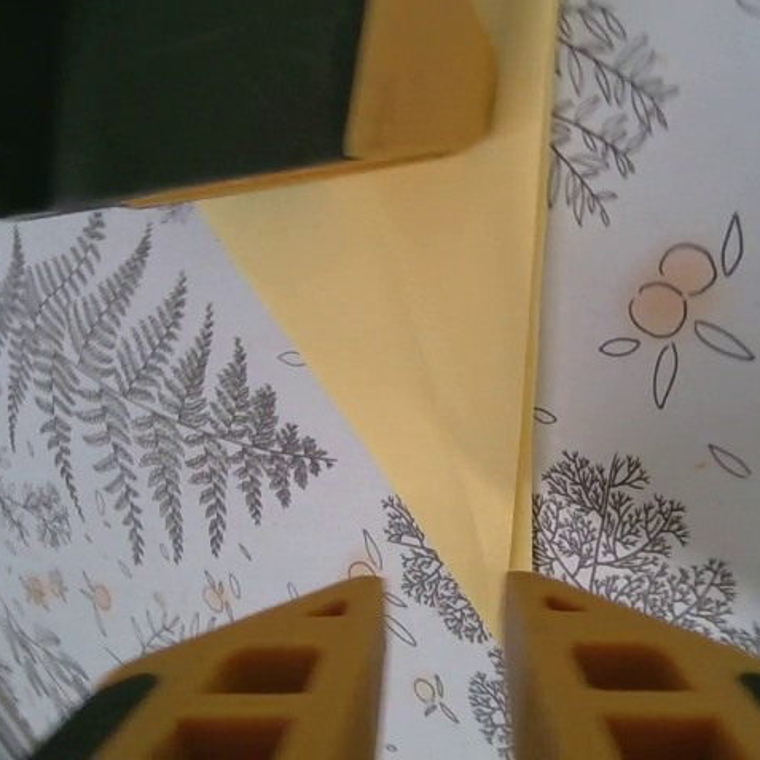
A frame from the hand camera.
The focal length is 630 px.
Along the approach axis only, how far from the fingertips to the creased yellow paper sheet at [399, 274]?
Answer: 57 millimetres
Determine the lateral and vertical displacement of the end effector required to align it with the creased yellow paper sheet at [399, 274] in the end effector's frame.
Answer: left: 9 millimetres and up: 33 millimetres
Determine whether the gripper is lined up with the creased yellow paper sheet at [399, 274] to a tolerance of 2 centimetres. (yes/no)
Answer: no
